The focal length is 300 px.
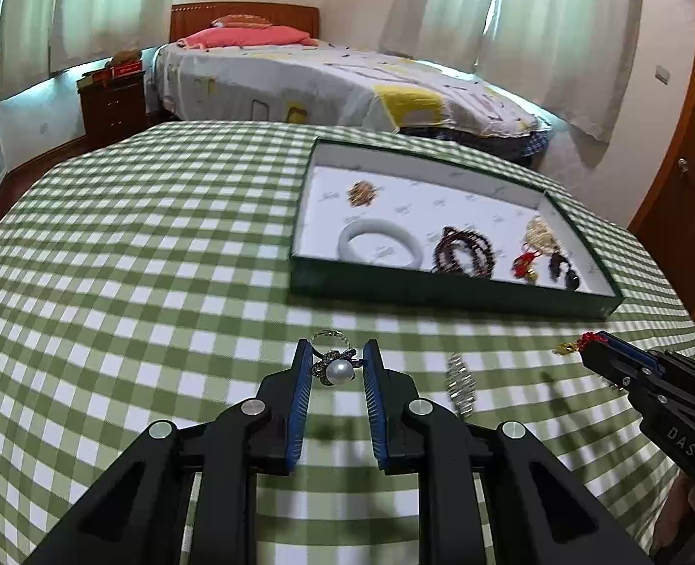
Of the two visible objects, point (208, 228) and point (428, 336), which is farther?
point (208, 228)

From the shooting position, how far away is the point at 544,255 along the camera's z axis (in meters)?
0.296

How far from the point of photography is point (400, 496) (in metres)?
0.123

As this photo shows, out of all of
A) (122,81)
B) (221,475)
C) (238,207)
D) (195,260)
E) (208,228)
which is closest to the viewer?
(221,475)

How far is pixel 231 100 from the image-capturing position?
825mm

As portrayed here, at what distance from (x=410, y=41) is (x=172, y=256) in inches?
85.06

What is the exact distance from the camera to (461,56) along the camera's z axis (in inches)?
53.85

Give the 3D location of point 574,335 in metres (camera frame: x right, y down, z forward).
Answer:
(0.208, 0.050, 0.218)

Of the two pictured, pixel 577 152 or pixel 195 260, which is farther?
pixel 577 152

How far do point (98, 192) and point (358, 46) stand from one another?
8.227ft

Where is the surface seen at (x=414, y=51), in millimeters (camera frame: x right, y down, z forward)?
(464, -1532, 1562)

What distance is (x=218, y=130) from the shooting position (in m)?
0.388

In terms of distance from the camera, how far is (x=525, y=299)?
0.683ft

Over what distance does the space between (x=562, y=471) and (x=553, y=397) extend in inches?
6.61

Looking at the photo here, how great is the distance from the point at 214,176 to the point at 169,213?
79 millimetres

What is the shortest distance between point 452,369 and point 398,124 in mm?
535

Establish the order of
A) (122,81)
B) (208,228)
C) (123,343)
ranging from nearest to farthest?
(123,343), (208,228), (122,81)

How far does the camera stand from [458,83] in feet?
3.771

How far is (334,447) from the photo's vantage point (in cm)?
13.8

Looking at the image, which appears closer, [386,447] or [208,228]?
[386,447]

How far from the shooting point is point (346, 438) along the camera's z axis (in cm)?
14.3

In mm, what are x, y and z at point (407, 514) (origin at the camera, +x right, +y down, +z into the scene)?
(31, 115, 116)

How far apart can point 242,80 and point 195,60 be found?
0.580 m
